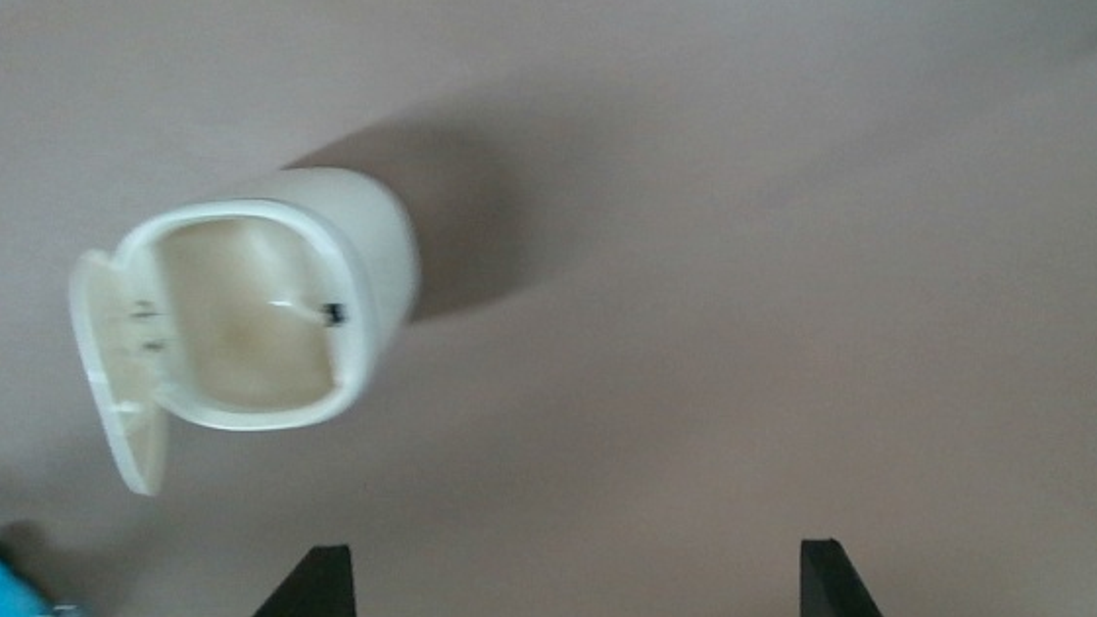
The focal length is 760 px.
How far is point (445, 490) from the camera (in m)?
0.597
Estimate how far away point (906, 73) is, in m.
0.490
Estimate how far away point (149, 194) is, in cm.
52.2
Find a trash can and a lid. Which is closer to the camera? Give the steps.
Trash can: pixel (243, 312), depth ≈ 47.9 cm
Lid: pixel (118, 363), depth ≈ 38.6 cm
Compare the depths: 38.6 < 47.9
Answer: lid
